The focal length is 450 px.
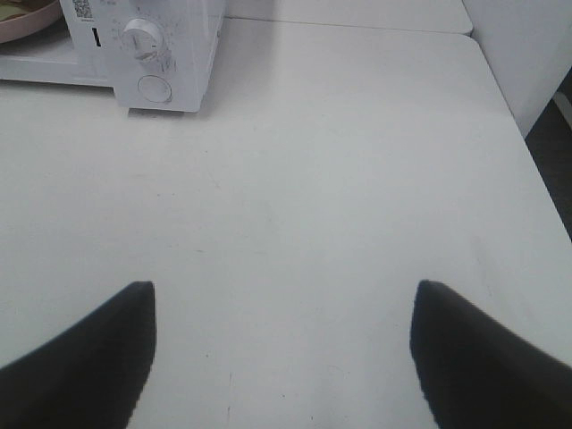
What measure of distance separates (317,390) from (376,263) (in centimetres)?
13.0

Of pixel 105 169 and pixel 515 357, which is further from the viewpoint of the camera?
pixel 105 169

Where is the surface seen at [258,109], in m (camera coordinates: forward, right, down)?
(0.550, -0.033, -0.108)

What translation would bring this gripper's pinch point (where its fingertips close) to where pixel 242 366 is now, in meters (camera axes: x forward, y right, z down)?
(0.232, -0.034, 0.102)

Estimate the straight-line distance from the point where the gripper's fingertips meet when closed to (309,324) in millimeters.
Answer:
269

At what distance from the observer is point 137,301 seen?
0.10 m

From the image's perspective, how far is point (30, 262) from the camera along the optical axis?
40.0cm

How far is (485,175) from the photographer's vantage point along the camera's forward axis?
1.654ft

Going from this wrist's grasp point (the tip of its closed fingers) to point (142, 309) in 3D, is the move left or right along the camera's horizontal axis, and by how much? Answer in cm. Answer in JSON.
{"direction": "left", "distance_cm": 3.4}

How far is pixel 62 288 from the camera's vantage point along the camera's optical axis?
1.267 ft

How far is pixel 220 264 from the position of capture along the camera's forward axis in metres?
0.41

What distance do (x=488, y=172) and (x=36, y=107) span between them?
20.72 inches

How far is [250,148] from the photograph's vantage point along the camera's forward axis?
506 millimetres

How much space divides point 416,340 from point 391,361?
266 mm

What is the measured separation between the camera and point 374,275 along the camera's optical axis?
0.41m

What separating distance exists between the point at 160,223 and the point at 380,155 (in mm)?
254

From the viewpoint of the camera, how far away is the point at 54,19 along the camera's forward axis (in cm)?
53.0

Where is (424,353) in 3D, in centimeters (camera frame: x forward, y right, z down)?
(11.2, 3.5, 3.9)

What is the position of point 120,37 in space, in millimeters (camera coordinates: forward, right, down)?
(444, -163, -157)

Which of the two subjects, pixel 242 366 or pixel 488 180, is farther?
pixel 488 180

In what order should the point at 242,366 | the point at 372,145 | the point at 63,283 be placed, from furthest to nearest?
1. the point at 372,145
2. the point at 63,283
3. the point at 242,366

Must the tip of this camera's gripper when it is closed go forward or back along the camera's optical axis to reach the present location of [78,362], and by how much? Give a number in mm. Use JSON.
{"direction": "back", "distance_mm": 43}

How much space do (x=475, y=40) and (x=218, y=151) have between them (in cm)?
45.5

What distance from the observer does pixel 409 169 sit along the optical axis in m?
0.50

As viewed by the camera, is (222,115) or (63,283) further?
(222,115)

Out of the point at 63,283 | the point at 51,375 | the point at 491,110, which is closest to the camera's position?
the point at 51,375

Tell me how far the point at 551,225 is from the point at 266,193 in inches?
11.64
